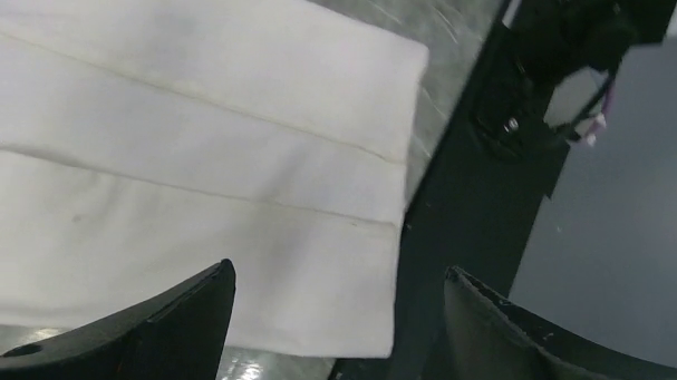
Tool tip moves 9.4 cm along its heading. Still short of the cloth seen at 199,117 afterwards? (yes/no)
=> Yes
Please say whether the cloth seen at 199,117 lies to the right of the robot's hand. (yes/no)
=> No
